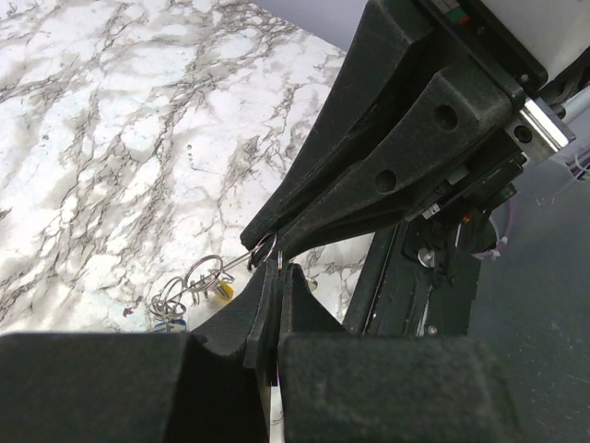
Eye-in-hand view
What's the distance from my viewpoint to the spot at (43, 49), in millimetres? The spot at (43, 49) sits about 495 mm away.
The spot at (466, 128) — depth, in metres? 0.102 m.
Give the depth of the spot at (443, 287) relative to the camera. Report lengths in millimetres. Roughly 472 mm.
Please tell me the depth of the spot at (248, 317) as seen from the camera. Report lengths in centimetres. The spot at (248, 317) sits about 8.7 cm away.
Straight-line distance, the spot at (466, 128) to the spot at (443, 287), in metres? approx 0.411 m
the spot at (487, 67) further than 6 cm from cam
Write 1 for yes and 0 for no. 1
